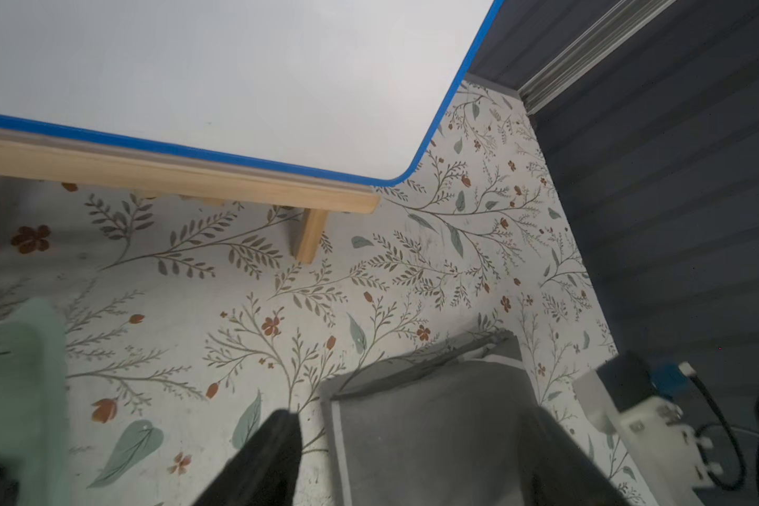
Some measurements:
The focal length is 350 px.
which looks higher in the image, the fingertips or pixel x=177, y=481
the fingertips
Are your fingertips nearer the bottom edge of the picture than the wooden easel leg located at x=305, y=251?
yes
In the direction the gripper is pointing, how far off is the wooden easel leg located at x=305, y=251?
17.5cm
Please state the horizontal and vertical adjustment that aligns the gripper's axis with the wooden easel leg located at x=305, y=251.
left 7.7cm, down 5.3cm
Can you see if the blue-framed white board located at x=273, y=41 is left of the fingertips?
yes
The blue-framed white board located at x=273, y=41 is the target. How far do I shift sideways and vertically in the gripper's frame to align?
left 6.2cm, up 8.6cm
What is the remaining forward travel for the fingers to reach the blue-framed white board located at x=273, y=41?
12.3cm
